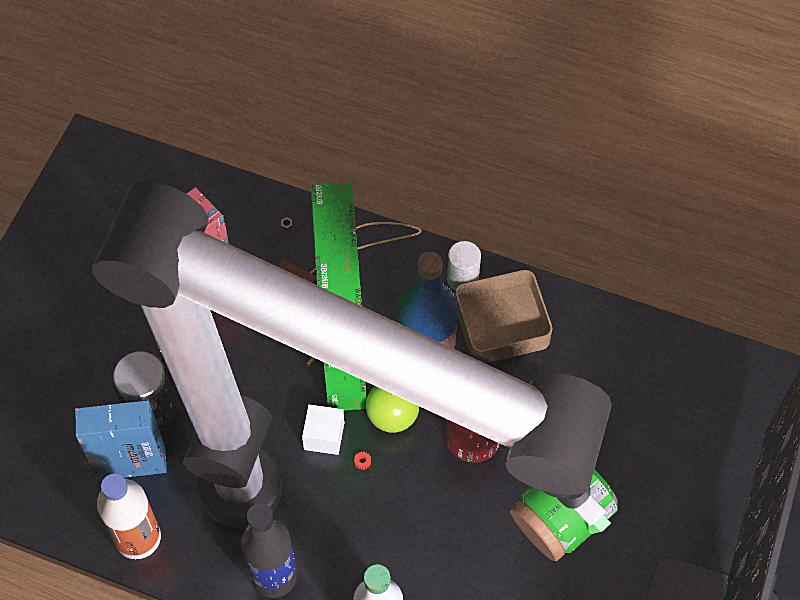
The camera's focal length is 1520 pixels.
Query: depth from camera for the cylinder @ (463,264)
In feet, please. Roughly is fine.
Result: 7
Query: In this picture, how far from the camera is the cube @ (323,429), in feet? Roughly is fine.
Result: 7
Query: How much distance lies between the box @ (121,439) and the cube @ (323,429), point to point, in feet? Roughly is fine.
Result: 1
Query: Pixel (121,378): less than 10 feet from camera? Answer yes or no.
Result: yes
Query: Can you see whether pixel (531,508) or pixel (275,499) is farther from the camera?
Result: pixel (275,499)
